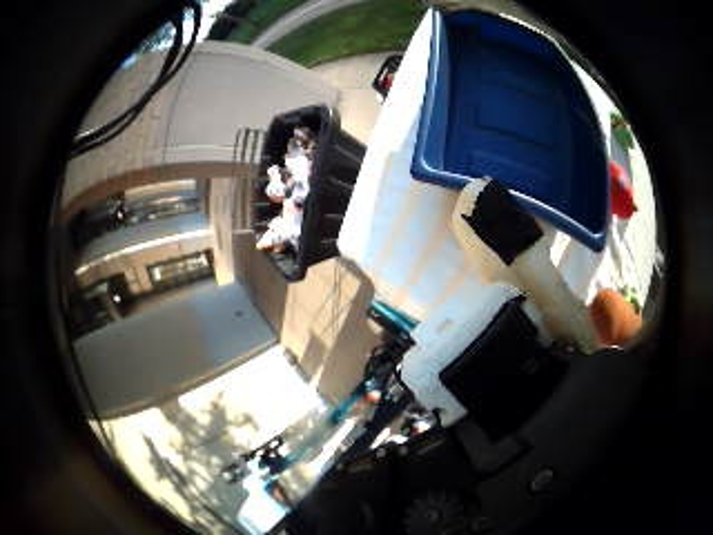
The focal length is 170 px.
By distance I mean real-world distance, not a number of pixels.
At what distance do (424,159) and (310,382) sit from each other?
3.369 m

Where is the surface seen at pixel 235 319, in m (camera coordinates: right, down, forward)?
(-2.427, 1.154, 2.840)

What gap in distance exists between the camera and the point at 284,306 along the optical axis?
2.376 m

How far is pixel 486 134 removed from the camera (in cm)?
16.5

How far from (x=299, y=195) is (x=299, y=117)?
0.247 meters

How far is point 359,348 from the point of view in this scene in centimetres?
161.9

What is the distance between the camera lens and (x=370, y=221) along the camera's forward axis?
31.9cm

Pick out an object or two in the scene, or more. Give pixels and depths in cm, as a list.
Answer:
- black crate [304,190]: 45.0 cm

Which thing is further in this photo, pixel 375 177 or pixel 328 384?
pixel 328 384

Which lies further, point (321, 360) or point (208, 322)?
point (208, 322)

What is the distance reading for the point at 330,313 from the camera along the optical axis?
1745 millimetres

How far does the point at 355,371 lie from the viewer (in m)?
1.749

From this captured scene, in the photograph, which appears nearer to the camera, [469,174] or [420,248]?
[469,174]

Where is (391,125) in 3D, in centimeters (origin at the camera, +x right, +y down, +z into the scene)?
(6.3, -24.6, 24.9)

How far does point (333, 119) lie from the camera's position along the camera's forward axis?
0.323m

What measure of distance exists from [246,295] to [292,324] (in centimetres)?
191.3

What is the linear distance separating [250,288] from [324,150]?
362.9 cm

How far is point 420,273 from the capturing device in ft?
0.934
